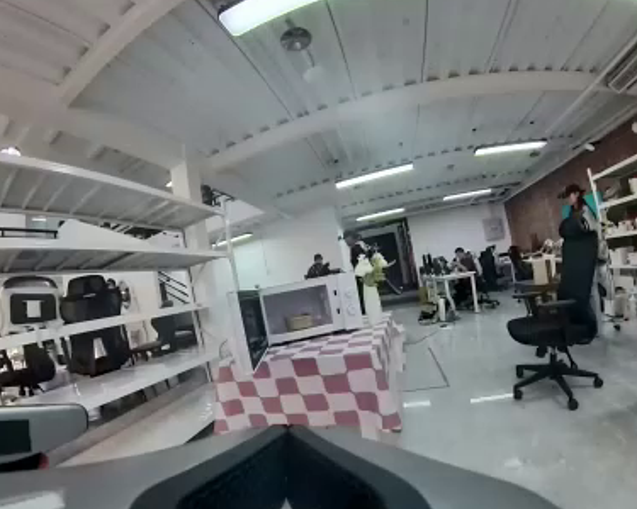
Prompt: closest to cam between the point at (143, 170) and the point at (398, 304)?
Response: the point at (143, 170)

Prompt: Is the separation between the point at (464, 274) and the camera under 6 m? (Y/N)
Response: Y

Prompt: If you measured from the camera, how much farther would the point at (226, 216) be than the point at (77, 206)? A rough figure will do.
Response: 1.0 m

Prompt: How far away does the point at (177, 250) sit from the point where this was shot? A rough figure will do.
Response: 1.8 m

